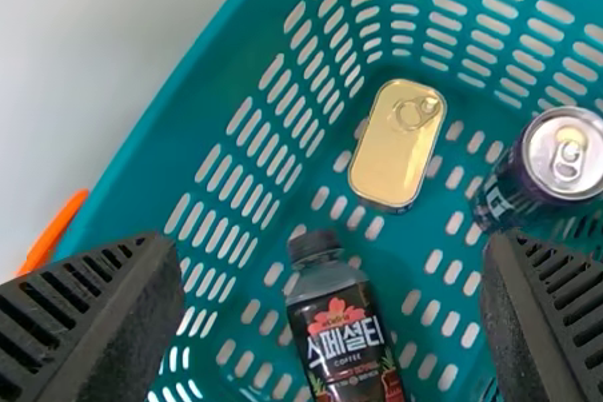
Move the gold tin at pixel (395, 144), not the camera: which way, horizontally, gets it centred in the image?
left
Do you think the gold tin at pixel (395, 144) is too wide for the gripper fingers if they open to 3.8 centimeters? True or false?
true
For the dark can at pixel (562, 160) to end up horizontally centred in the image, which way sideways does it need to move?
left
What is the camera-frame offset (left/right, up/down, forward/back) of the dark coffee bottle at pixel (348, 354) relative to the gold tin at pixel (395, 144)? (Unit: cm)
left: 3.4 centimeters; down: 14.6 centimeters; back: 5.5 centimeters
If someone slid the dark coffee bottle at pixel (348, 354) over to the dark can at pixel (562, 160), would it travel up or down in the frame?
up
